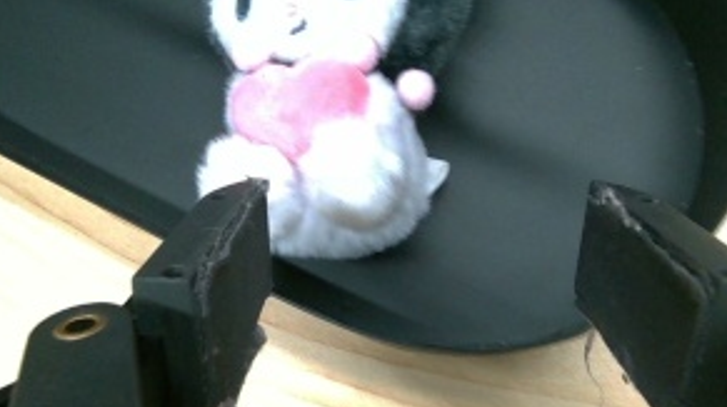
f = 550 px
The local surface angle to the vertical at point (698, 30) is 0°.
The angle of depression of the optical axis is 71°.
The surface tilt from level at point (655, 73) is 4°.
